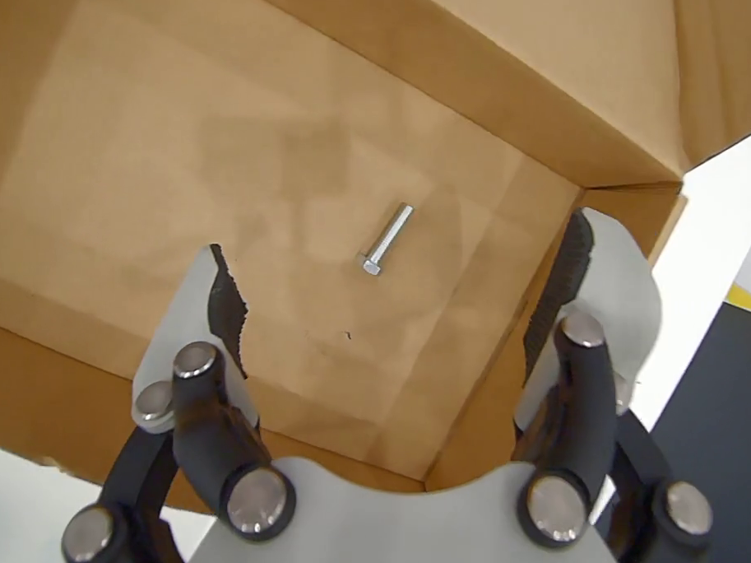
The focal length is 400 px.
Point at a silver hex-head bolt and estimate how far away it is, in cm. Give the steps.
Pixel: (386, 240)
Edge pixels: (365, 271), (401, 204)
Size in the image = sqrt((401 - 365)^2 + (271 - 204)^2) = 76 px
Real size ≈ 3.9 cm
Depth = focal length * real size / size in the image = 400 * 3.9 / 76 = 20.5 cm
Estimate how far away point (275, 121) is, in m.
0.196
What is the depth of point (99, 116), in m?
0.183
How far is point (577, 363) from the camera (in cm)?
7.7
